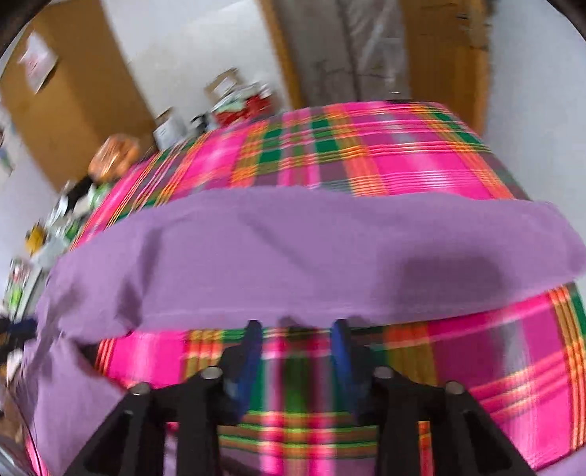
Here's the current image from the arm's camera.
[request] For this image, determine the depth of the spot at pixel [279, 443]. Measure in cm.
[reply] 8.9 cm.
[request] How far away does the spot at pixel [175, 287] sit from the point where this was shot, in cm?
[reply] It's about 17.4 cm away.
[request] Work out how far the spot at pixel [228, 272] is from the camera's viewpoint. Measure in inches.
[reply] Depth: 6.7 in.
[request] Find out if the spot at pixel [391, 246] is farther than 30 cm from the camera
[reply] no
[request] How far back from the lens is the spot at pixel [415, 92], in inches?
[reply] The depth is 48.1 in.
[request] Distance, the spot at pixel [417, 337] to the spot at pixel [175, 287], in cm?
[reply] The distance is about 17.4 cm.
